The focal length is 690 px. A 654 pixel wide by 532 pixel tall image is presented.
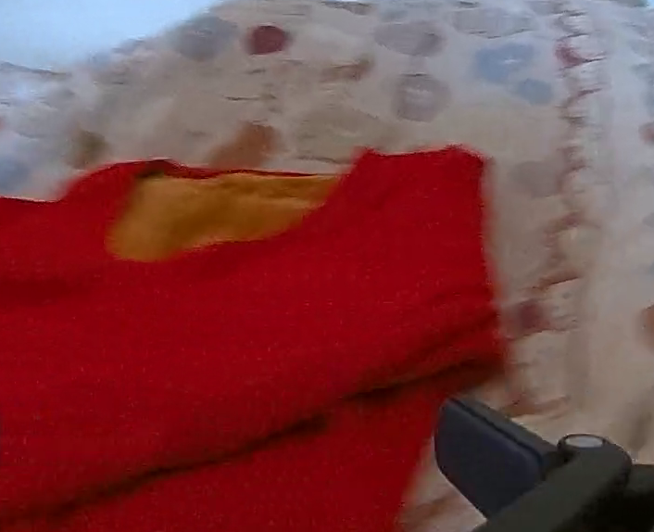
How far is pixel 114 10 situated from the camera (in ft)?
4.87

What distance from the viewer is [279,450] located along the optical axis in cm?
25.6

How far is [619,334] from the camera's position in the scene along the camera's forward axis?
289 millimetres

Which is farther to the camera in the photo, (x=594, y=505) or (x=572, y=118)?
(x=572, y=118)

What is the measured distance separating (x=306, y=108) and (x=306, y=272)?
233mm

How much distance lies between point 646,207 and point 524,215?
0.251 feet

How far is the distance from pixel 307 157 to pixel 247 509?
32.7cm

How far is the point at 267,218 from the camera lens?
0.42m

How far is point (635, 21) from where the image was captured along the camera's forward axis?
591 mm

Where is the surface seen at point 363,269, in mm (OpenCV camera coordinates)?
(19, 2, 349)

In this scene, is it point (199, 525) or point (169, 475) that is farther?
point (169, 475)

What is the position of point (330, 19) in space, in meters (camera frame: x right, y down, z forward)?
(0.008, -0.246, 0.661)

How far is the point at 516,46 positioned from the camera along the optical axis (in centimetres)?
57.7

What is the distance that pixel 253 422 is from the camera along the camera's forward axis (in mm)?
261

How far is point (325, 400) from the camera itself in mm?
269

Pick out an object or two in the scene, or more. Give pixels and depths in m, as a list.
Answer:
- soft red knit sweater (172, 334): 0.322 m

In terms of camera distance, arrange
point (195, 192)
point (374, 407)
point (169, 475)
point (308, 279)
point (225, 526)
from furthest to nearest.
point (195, 192)
point (308, 279)
point (374, 407)
point (169, 475)
point (225, 526)

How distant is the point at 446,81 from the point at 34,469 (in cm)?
45.4
